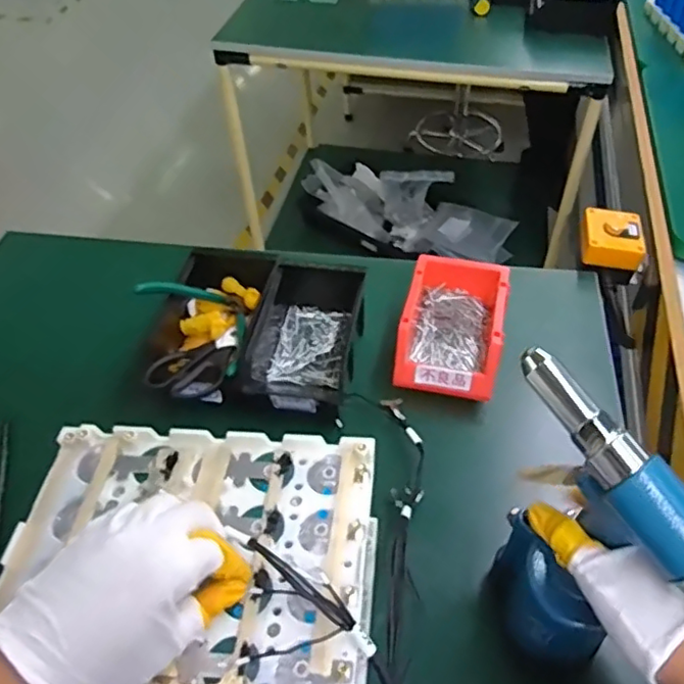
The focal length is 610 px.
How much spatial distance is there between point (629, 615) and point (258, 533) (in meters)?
0.238

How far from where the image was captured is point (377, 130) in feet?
9.089

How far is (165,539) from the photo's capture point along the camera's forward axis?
35.0 cm

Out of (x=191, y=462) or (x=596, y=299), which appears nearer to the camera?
(x=191, y=462)

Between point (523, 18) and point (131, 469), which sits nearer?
point (131, 469)

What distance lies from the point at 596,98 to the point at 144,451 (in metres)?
1.167

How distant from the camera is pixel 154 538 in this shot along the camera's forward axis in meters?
0.349

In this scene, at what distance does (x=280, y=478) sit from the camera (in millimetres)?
458

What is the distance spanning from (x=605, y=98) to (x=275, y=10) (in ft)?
2.617

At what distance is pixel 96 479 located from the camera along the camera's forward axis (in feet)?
1.543

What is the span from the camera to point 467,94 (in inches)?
95.14

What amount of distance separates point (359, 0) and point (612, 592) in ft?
4.941

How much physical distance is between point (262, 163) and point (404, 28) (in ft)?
4.085

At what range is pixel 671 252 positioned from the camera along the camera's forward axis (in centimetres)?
77.6

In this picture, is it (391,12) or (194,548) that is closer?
(194,548)

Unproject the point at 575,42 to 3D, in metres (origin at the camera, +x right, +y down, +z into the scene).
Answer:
(0.516, -0.665, 1.293)

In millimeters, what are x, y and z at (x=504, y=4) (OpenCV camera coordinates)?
(387, -805, 1403)

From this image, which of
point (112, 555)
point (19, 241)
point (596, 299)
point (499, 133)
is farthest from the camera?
point (499, 133)

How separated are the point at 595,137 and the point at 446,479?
1.014 m

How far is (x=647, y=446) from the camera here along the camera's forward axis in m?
0.708

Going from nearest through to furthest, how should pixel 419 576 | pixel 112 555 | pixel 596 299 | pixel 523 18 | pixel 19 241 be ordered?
pixel 112 555 < pixel 419 576 < pixel 596 299 < pixel 19 241 < pixel 523 18

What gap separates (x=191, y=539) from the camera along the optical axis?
0.368 metres

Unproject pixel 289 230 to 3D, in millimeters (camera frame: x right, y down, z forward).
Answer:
(-166, -361, 1986)
